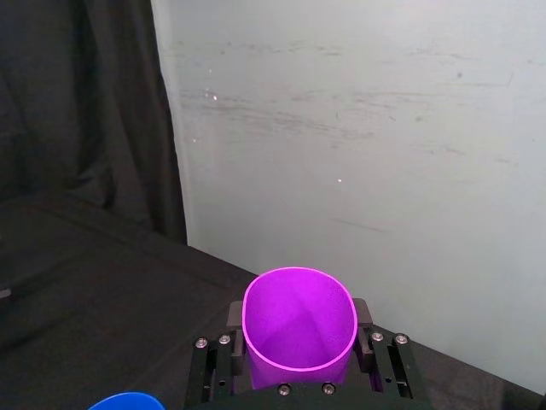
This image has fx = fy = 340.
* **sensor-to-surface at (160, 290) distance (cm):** 44.5
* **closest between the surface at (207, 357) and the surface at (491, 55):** surface at (207, 357)
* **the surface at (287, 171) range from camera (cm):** 73.2
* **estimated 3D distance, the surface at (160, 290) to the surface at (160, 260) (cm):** 7.3
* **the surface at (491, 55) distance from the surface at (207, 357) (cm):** 54.0
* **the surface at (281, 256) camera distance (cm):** 84.1
